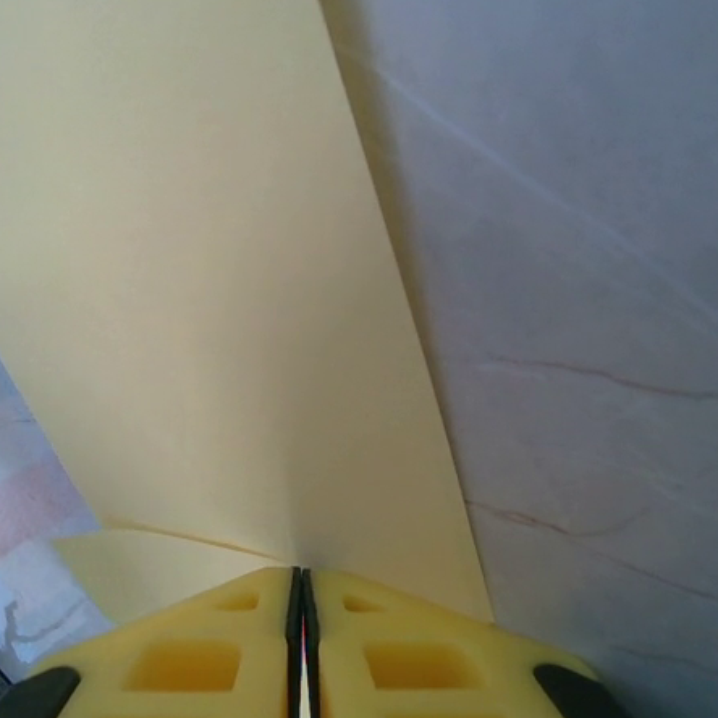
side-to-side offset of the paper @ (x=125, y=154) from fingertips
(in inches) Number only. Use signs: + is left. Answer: 1
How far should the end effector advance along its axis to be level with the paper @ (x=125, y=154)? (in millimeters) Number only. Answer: 14
